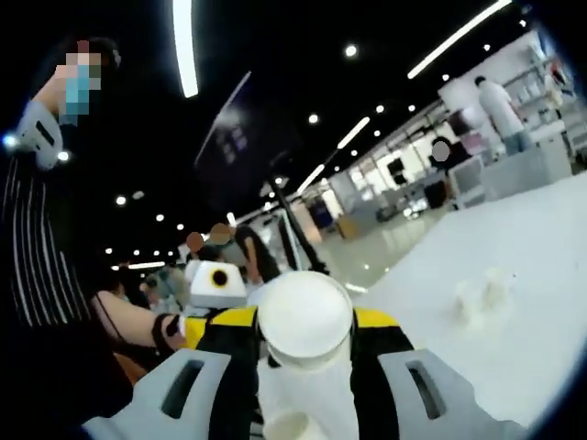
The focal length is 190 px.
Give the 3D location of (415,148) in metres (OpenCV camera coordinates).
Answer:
(3.232, -2.186, 4.695)

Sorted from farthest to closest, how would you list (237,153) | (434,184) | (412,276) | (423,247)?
(434,184), (423,247), (237,153), (412,276)

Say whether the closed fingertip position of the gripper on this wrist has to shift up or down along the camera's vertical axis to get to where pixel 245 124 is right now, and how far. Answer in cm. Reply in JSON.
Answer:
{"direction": "up", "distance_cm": 38.9}

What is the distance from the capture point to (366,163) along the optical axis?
533.2 cm

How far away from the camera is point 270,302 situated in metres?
0.10

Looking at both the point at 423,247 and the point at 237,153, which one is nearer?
the point at 237,153

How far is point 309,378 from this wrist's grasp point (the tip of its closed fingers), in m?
0.37

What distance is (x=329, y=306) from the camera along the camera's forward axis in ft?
0.32

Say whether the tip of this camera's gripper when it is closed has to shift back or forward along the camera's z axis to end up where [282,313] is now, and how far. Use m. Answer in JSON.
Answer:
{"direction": "back", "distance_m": 0.035}

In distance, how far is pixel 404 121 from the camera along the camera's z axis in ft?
15.03

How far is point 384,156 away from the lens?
516.4cm

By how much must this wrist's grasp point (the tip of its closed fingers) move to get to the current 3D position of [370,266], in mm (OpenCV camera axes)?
(1130, 686, 3035)

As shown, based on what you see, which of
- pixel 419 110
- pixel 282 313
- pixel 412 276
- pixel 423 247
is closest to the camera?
pixel 282 313

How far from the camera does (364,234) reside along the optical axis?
5432 millimetres

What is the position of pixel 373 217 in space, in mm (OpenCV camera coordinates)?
(2047, -161, 5448)

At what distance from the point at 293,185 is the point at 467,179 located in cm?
472.4

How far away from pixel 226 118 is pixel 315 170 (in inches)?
195.10

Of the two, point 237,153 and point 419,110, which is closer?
point 237,153

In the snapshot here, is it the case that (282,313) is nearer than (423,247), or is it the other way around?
(282,313)

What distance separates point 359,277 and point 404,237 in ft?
4.45

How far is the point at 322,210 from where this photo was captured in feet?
19.03

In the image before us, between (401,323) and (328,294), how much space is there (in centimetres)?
41.5

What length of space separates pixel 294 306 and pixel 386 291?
0.59 metres

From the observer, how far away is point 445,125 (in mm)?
3793

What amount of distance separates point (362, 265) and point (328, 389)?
3291 millimetres

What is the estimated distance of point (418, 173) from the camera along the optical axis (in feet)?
15.92

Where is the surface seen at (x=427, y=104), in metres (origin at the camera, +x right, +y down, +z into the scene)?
(3.476, -3.316, 3.876)
